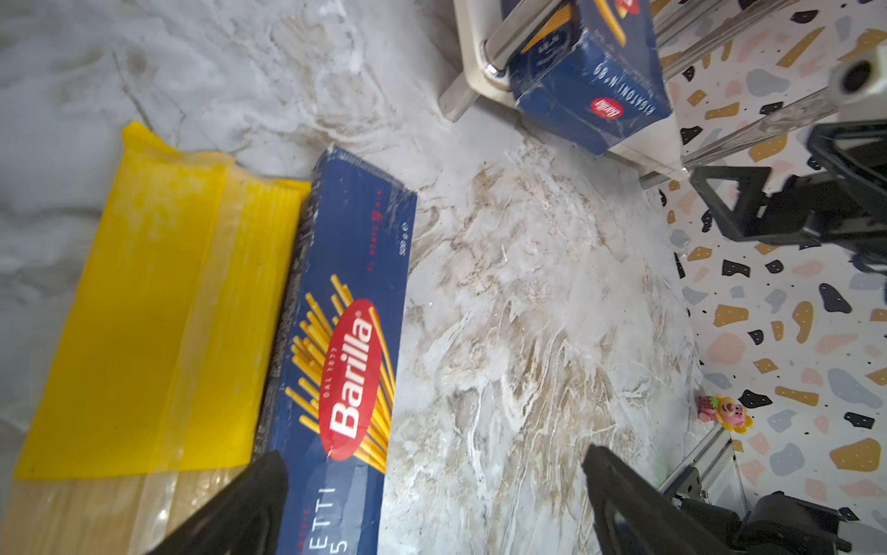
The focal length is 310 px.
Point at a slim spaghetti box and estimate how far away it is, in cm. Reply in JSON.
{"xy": [325, 422], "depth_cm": 17.0}
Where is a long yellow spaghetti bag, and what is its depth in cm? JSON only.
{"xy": [152, 397], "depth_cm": 14.1}
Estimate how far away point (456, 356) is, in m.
0.270
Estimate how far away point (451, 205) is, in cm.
29.8
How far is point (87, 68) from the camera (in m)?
0.168
